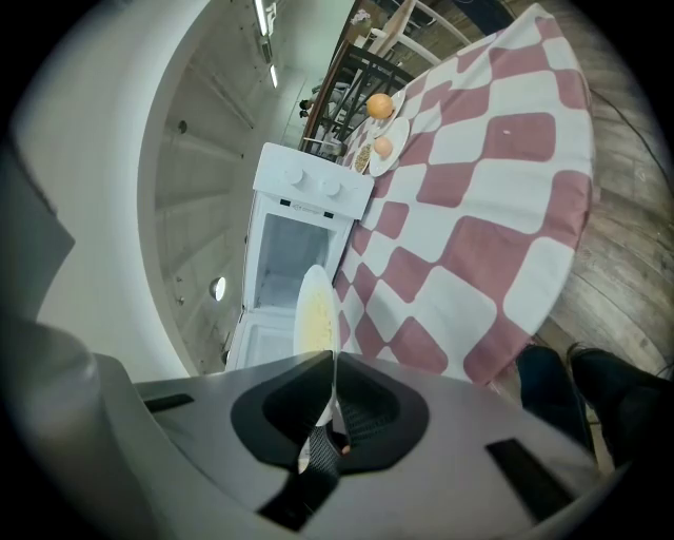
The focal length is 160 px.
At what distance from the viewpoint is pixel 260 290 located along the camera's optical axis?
1.645 feet

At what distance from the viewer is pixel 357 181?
12.28 inches

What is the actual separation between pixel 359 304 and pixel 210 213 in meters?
4.085

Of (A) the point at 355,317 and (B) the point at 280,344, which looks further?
(B) the point at 280,344

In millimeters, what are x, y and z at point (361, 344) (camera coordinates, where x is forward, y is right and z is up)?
(281, 47, -142)

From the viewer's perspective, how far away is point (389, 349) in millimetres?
213

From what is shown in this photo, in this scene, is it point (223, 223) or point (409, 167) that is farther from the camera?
point (223, 223)

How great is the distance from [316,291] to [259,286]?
38.9cm

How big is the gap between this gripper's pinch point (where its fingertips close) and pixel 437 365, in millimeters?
130

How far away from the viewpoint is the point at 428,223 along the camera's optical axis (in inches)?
7.54

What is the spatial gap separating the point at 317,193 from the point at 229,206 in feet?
14.955

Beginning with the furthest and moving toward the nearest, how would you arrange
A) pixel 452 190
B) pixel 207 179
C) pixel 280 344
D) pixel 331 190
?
pixel 207 179 → pixel 280 344 → pixel 331 190 → pixel 452 190

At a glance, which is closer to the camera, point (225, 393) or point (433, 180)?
point (225, 393)

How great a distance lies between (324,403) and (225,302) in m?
5.464

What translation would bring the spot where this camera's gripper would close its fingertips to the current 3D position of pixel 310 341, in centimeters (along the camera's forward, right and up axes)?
(5.4, -2.1, -2.5)

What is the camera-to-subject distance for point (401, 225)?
242mm

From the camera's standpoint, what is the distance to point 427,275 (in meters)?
0.181

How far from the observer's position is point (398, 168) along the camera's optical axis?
0.270m

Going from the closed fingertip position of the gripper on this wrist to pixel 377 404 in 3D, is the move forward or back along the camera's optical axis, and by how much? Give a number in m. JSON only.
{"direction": "back", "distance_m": 0.045}

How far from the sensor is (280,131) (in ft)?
10.354

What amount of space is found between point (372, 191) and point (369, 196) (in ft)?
0.123

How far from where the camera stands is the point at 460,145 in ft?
0.469

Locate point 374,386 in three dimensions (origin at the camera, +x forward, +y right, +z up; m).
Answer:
(0.065, 0.018, -0.057)

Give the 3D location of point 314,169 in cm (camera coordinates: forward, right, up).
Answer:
(27.9, -4.3, 19.4)

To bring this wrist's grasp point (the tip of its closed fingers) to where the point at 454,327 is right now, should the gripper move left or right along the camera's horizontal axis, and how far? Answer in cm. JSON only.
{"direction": "right", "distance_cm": 12.6}

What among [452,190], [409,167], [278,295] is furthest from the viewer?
[278,295]

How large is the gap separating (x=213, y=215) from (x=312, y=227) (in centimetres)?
383.6
